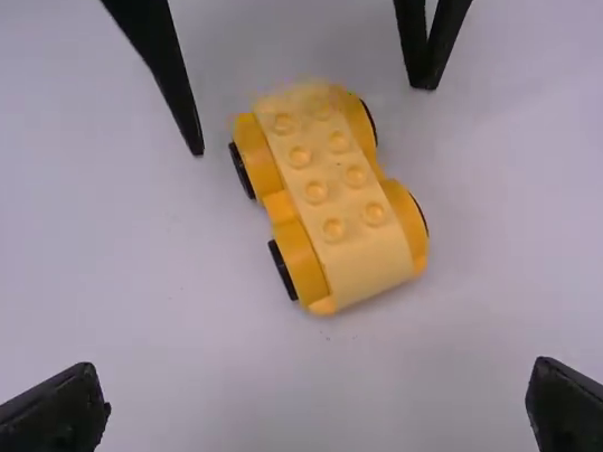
Robot, how far forward along the gripper's axis is the yellow lego assembly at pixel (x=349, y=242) from your fingertips?
Options: 68mm | 27mm | 43mm
68mm
For alignment with the yellow lego assembly, what lateral step should the arm take?
Right by 12mm.
